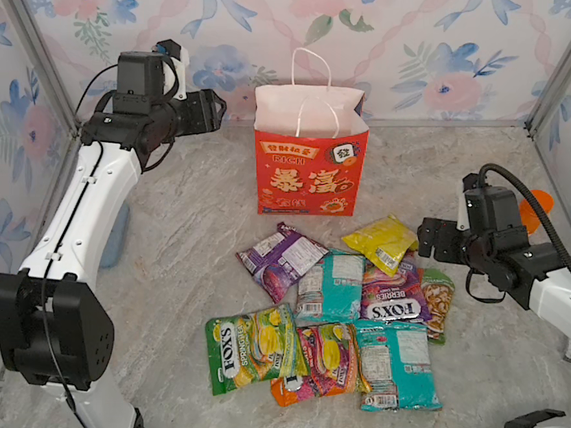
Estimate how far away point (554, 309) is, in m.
0.557
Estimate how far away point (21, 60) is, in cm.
105.9
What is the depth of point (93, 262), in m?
0.495
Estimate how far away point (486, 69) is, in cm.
114.8
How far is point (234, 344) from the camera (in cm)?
85.5
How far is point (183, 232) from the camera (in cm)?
103.3
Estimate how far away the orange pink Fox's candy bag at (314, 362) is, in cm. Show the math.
Endpoints: (314, 325), (314, 399)
Actual size ~ 12.2 cm
Size in the image = 399 - 325 = 74 px
Focal length ~ 480 px
Distance = focal length * actual size / size in the image = 480 * 12.2 / 74 = 79.1 cm
